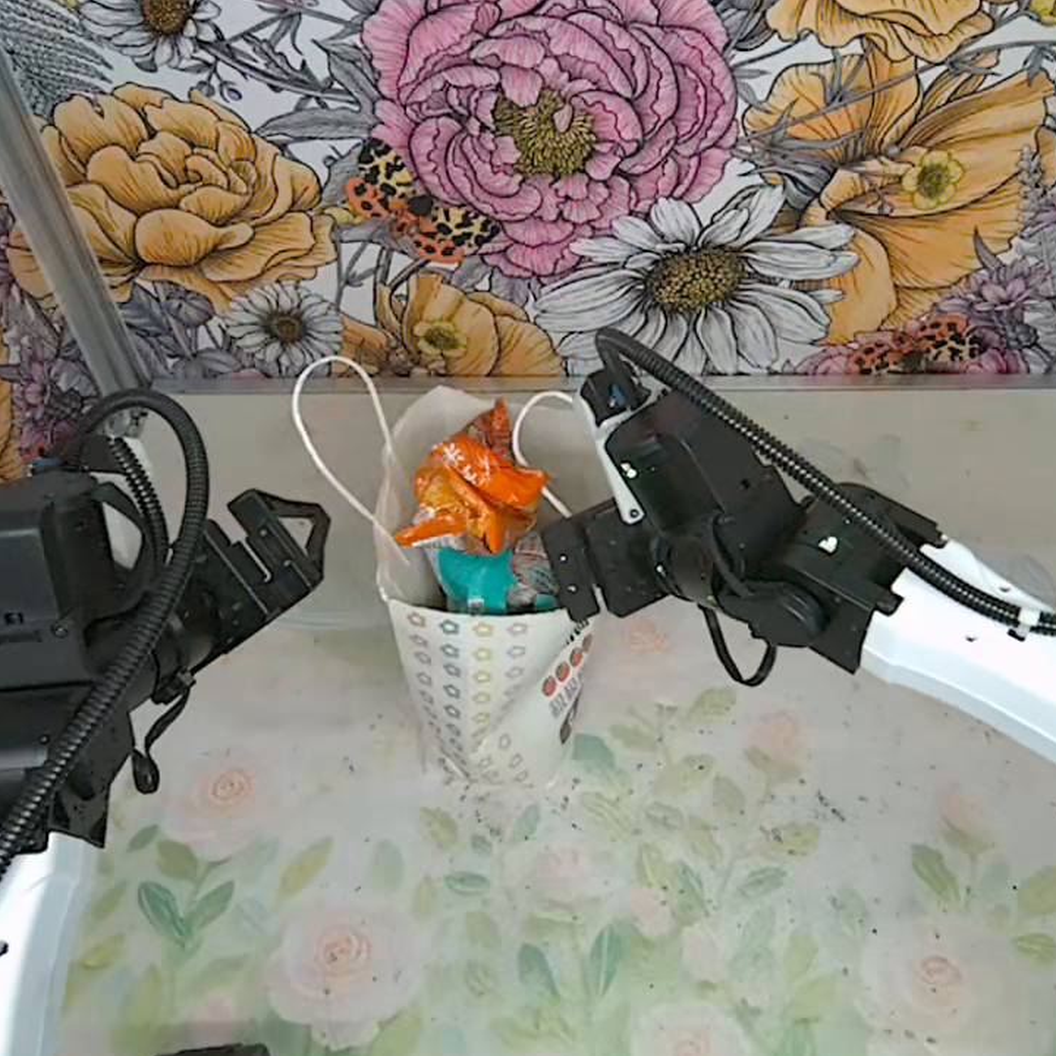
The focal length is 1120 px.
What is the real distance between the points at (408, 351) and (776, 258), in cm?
41.9
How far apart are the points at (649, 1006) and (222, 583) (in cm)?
46.5
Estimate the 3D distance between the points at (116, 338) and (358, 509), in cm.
59.4
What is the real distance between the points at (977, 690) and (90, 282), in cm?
99.9
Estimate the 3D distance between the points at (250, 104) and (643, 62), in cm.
35.8
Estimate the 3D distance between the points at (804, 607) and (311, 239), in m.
0.783
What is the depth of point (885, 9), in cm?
95.3
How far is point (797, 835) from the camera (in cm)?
91.1
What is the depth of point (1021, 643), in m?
0.499
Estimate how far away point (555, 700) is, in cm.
90.9
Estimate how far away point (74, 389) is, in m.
1.176
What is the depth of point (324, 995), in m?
0.832
